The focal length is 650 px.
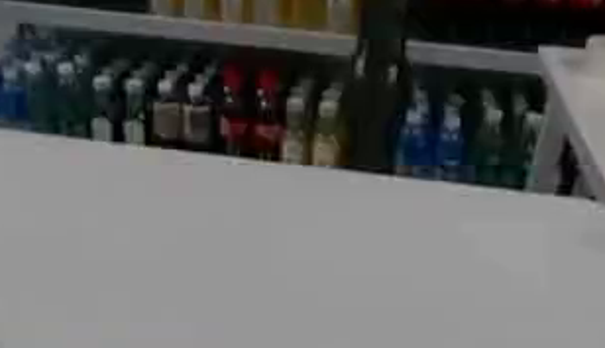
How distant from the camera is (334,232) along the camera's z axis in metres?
0.529

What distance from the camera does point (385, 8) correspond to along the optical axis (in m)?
1.202

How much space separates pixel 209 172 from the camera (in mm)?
614

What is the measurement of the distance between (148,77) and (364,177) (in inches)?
39.32

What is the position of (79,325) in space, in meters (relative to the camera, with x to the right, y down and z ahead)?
(-0.142, 0.096, 0.410)

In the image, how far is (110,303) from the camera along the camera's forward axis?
0.433 metres

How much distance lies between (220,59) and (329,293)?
1190 mm

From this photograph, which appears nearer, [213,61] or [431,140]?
[431,140]

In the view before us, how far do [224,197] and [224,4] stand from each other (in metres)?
0.865

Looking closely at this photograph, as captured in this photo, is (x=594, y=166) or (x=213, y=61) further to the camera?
(x=213, y=61)

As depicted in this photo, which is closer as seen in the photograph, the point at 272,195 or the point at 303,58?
the point at 272,195

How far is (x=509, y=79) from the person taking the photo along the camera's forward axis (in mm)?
1477

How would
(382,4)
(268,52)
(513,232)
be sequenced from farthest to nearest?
1. (268,52)
2. (382,4)
3. (513,232)

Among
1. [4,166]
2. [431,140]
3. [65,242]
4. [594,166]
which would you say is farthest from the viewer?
[431,140]

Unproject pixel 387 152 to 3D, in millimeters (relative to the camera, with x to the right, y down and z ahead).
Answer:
(178, -42, 1362)

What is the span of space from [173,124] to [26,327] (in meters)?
1.076

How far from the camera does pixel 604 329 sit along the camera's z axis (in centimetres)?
43.5

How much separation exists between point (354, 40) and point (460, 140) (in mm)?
298

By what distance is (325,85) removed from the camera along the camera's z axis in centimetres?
152.6

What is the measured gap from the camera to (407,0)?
1.203 meters

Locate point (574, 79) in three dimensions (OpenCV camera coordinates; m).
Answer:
(0.400, -0.137, 0.962)

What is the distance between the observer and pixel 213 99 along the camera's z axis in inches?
57.01

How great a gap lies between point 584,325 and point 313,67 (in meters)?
1.177
